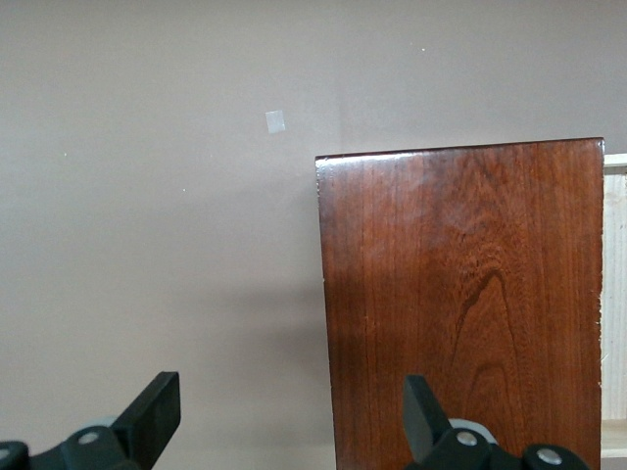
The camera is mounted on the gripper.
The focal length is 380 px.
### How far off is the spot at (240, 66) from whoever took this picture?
Estimated at 52.9 centimeters.

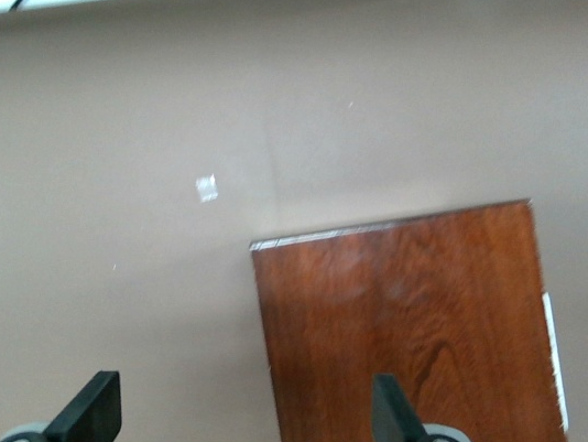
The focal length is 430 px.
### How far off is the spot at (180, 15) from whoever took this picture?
Estimated at 57.5 centimeters.

